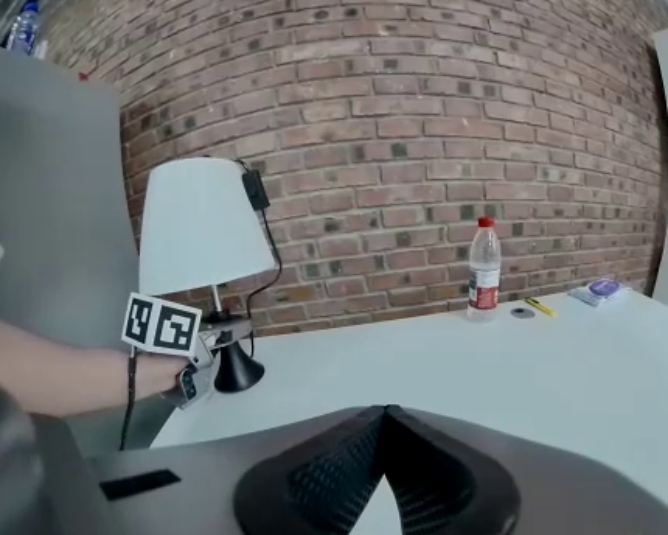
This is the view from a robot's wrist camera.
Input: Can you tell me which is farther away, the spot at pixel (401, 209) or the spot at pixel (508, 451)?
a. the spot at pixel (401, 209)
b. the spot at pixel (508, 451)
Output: a. the spot at pixel (401, 209)
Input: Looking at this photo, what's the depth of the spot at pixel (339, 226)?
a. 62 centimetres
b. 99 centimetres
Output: a. 62 centimetres
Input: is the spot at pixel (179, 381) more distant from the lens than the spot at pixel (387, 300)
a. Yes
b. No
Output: b. No
